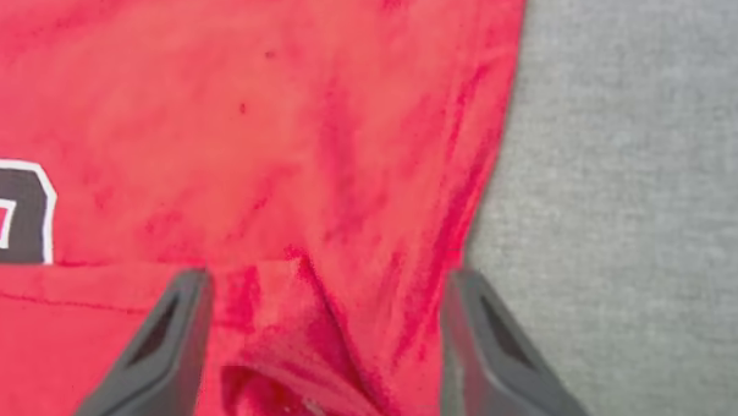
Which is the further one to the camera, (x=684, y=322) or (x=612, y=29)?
(x=612, y=29)

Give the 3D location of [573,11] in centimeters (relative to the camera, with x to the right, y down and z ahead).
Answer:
(5.8, -5.6, 18.2)

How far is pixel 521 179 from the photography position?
167 mm

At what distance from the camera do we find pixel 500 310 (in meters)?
0.096

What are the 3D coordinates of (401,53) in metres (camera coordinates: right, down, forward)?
(0.009, -0.047, 0.187)

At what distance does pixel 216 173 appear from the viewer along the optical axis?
18.6cm

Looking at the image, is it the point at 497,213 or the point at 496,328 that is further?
the point at 497,213

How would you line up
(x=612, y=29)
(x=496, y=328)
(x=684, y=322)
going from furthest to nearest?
(x=612, y=29), (x=684, y=322), (x=496, y=328)

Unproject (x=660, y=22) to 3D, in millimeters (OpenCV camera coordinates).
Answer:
(80, -51, 175)

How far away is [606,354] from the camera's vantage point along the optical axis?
5.80 inches

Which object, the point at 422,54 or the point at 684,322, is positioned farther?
the point at 422,54

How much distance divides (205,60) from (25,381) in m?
0.121

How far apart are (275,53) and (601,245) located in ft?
0.381

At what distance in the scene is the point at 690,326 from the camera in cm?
14.6

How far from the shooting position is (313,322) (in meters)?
0.156

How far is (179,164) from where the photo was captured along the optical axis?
0.623 feet

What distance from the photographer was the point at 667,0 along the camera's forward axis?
0.178 m

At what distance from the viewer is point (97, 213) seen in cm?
18.9

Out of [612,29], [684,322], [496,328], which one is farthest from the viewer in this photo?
[612,29]

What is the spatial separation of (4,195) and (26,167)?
1.2cm

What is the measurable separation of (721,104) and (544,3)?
56 mm

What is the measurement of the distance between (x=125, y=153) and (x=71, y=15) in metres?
0.074

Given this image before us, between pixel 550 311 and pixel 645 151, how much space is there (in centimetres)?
4.9
